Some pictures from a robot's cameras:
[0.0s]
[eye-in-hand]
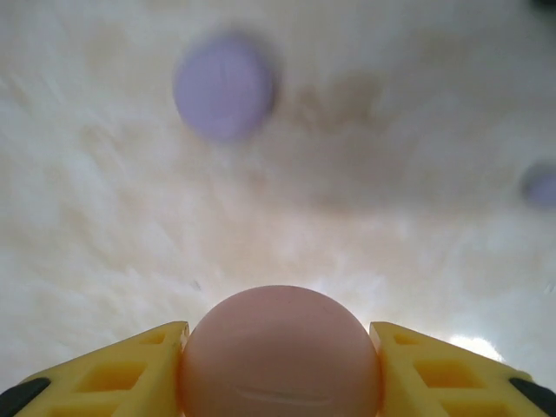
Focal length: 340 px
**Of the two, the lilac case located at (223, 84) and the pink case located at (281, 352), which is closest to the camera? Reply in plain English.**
The pink case is closer.

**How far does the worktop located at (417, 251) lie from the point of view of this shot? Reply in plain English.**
It's 0.165 m away.

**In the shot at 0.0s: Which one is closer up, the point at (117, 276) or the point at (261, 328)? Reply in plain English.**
That's the point at (261, 328).

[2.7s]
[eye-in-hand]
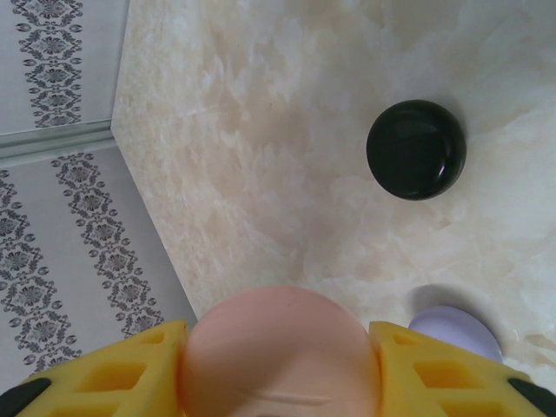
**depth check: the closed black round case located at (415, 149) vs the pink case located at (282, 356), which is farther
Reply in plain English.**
The closed black round case is further.

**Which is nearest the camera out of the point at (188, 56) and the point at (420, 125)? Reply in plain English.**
the point at (420, 125)

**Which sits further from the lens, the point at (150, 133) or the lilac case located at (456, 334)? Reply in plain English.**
I'd go with the point at (150, 133).

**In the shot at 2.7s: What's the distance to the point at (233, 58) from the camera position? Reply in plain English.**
0.275 m, roughly.

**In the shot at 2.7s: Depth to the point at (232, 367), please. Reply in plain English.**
Maybe 0.072 m.

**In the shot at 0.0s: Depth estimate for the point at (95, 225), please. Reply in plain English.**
That's 0.212 m.

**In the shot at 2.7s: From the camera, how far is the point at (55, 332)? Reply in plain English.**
Maybe 0.532 m.

